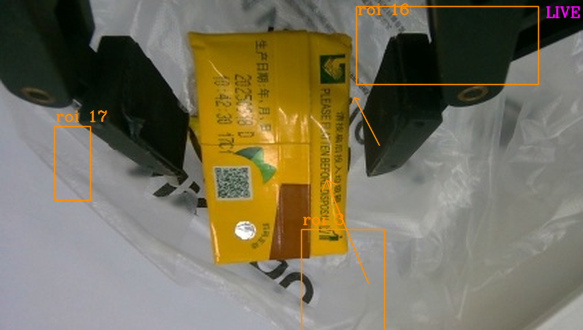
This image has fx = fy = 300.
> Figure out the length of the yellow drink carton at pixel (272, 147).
roughly 6.2 cm
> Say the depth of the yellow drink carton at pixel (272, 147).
roughly 7.7 cm
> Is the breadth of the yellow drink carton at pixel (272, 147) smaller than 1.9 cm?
nope
